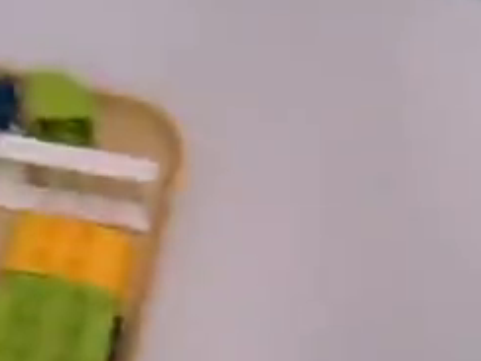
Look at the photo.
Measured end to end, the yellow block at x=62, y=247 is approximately 5.9 cm.
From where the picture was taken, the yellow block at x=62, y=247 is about 36.5 cm away.
